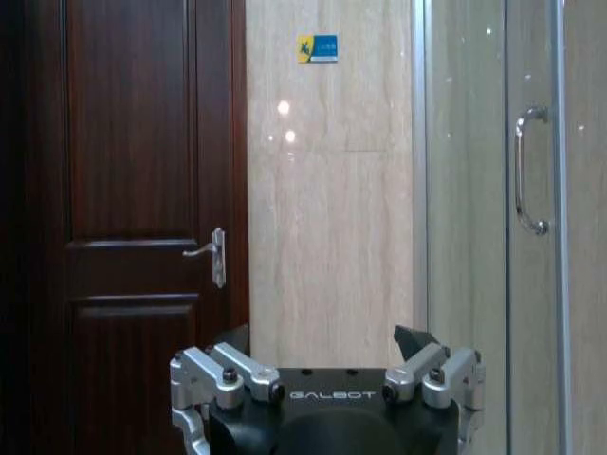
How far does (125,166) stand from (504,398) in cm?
113.3

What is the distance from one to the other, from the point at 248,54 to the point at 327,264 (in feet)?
1.75

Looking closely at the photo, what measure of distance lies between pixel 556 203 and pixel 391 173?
0.48 m

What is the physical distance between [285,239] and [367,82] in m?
0.43

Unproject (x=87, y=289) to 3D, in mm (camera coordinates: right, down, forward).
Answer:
(-726, 140, 1015)

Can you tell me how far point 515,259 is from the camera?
527 millimetres

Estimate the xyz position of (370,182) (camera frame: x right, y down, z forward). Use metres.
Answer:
(0.193, -0.116, 0.927)

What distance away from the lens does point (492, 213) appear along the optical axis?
58.8cm

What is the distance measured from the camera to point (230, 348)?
15.1cm

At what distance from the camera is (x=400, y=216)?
3.043 ft

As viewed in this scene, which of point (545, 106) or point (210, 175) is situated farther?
point (210, 175)

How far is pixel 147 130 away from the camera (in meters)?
1.02

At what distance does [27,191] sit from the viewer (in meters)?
0.99

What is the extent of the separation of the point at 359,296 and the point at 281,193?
13.01 inches

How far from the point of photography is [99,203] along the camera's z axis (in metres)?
1.01

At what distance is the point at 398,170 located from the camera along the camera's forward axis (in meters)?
0.93

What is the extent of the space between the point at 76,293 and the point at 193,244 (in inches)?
16.18

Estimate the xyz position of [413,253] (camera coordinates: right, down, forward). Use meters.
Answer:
(0.321, 0.045, 0.924)

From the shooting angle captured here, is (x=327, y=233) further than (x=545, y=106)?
Yes

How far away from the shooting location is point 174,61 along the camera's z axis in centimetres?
101.7

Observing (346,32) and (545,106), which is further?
(346,32)
